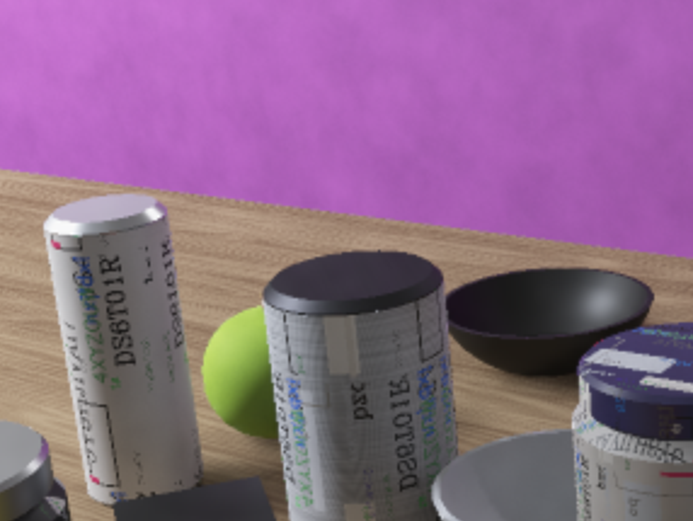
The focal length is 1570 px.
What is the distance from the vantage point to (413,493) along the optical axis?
63.0 cm

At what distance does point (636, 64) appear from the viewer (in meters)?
1.109

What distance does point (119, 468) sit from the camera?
693mm

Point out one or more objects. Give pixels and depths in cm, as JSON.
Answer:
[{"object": "bowl", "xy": [543, 316], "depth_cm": 86.3}, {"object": "can", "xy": [362, 398], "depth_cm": 61.4}]

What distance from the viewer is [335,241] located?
108.8 centimetres

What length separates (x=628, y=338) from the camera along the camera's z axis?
520 mm

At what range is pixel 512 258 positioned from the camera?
39.71 inches
